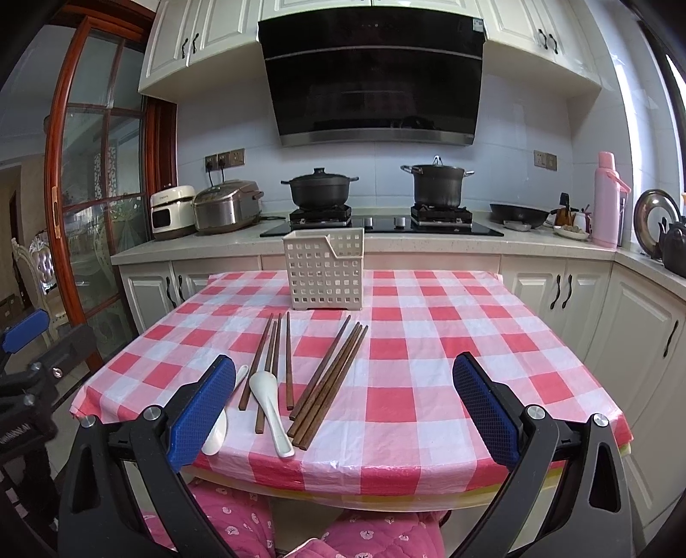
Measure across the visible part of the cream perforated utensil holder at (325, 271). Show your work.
Physical size ~ 14.5 cm
Edges: (286, 268), (363, 268)
Size in pixels = 363 - 286 = 77 px
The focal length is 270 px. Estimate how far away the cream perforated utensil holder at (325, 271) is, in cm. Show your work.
Distance = focal length * physical size / size in pixels = 270 * 14.5 / 77 = 50.8 cm
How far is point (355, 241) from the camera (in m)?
0.541
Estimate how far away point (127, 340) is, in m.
1.185
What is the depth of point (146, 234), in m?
1.249
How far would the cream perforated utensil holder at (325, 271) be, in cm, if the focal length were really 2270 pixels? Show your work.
Distance = focal length * physical size / size in pixels = 2270 * 14.5 / 77 = 427.5 cm
